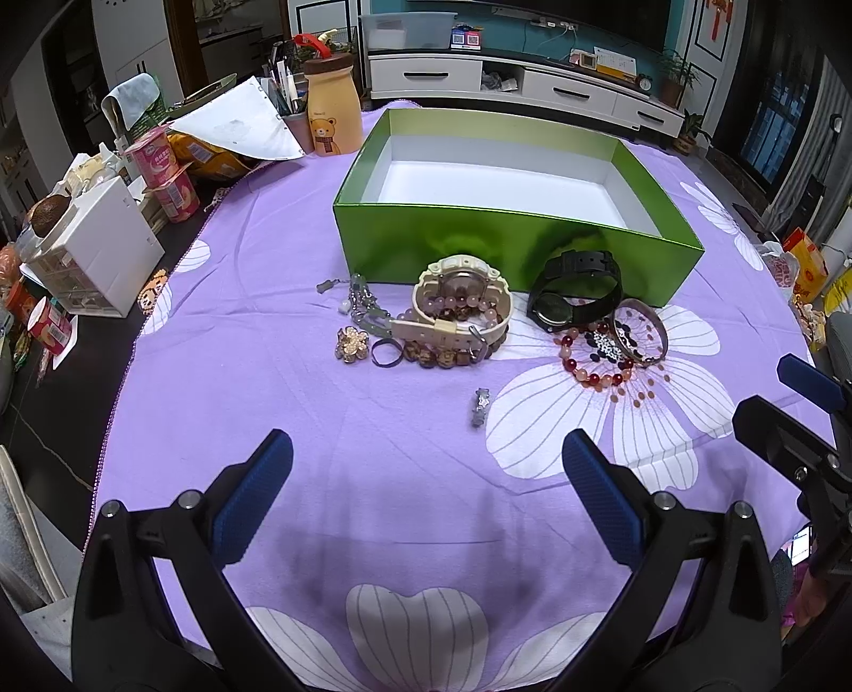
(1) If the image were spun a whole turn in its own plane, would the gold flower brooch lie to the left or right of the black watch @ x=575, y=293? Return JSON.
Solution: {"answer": "left"}
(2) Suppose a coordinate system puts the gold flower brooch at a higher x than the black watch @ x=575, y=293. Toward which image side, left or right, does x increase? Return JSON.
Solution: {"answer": "left"}
